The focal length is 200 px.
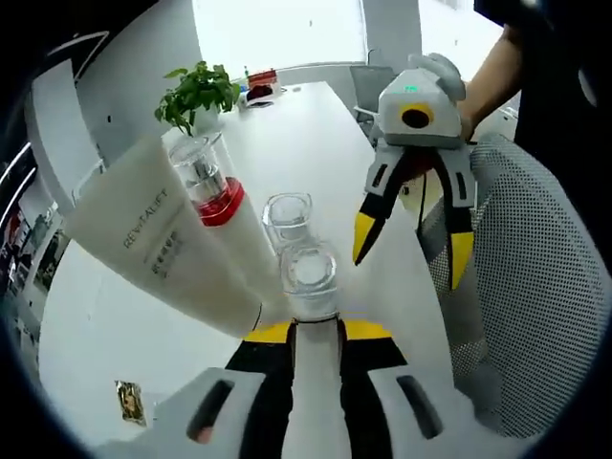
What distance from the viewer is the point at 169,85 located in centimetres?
146.9

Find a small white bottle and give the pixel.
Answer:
(311, 273)

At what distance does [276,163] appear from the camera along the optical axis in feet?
1.325

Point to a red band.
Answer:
[220, 206]

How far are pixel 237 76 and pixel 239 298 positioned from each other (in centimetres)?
240.7

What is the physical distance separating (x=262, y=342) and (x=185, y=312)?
0.049 metres

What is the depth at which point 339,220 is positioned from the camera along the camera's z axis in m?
0.274

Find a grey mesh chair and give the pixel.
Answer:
(535,287)

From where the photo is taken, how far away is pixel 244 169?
0.405 m

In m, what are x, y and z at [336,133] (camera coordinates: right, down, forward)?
(0.066, -0.249, 0.485)

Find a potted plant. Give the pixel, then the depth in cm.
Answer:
[199,94], 56.5 cm

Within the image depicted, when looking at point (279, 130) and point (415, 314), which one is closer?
point (415, 314)

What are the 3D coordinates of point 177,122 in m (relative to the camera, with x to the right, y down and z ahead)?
(-0.548, -0.436, 0.613)

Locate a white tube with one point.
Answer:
(158,244)

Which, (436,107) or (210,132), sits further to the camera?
(210,132)

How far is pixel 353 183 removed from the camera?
328 millimetres

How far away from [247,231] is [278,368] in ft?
0.320

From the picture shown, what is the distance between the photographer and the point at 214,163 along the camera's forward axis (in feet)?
0.361

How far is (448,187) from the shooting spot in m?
0.150

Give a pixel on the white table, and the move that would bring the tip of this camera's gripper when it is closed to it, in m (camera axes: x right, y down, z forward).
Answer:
(316, 134), offset (0.017, -0.300, 0.369)

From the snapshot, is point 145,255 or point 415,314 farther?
point 415,314

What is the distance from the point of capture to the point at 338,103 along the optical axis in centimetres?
73.0

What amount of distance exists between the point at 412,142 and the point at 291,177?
0.237m
